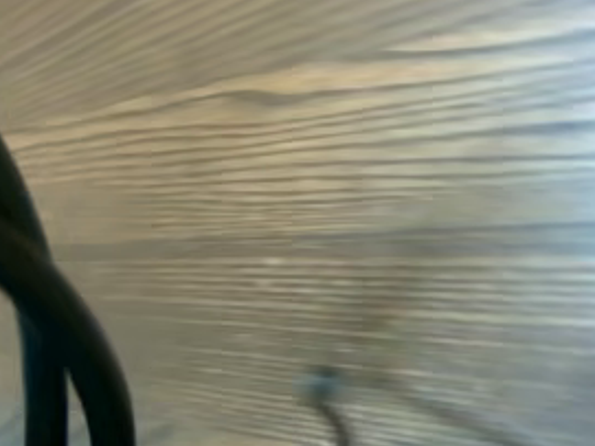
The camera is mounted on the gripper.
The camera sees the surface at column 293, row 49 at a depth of 31.7 cm.
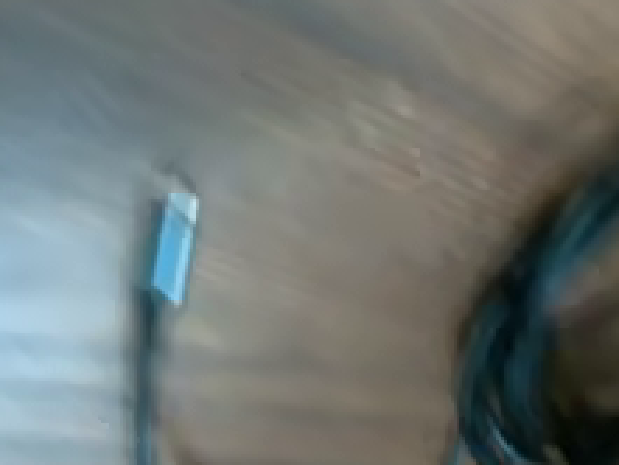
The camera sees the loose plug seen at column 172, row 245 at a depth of 23.7 cm.
